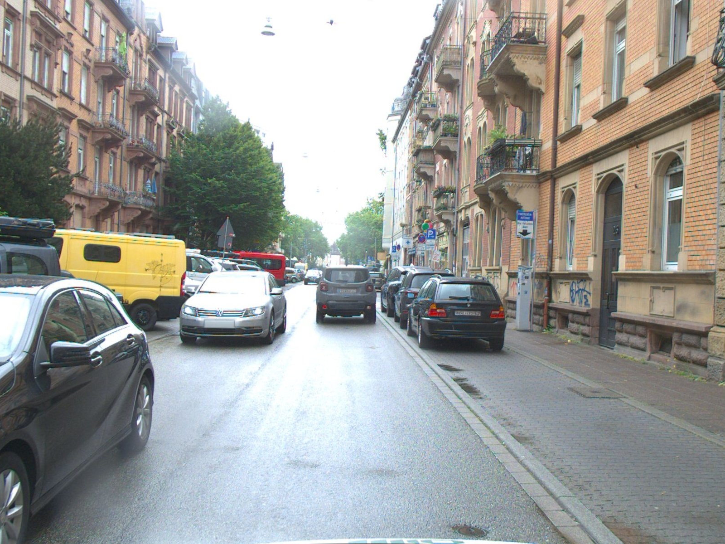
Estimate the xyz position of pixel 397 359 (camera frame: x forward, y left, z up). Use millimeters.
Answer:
(12648, -599, -1444)

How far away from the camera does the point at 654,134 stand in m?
13.6

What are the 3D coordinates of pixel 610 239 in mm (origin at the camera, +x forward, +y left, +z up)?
(16193, -5506, 688)

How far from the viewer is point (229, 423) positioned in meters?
7.33

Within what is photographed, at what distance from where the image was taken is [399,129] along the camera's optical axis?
245 ft

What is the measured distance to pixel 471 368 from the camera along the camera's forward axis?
462 inches

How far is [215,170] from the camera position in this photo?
173 feet

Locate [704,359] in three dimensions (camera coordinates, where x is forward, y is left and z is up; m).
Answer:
(11.45, -5.37, -1.30)

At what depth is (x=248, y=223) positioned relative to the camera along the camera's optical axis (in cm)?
5718

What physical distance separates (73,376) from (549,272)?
55.3 ft

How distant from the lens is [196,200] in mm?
52651

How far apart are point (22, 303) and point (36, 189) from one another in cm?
2281

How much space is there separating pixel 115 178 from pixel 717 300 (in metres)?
41.3

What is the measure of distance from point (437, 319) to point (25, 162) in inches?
686

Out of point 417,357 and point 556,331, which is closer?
point 417,357

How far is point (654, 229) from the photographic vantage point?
44.7ft

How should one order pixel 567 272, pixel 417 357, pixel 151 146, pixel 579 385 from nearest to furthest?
pixel 579 385
pixel 417 357
pixel 567 272
pixel 151 146

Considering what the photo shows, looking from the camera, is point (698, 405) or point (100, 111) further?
point (100, 111)

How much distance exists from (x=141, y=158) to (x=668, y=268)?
4362cm

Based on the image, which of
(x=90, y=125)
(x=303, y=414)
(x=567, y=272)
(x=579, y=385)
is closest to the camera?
(x=303, y=414)

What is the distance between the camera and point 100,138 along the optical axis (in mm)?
41591

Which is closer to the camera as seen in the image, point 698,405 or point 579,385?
point 698,405

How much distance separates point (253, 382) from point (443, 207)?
93.0 feet
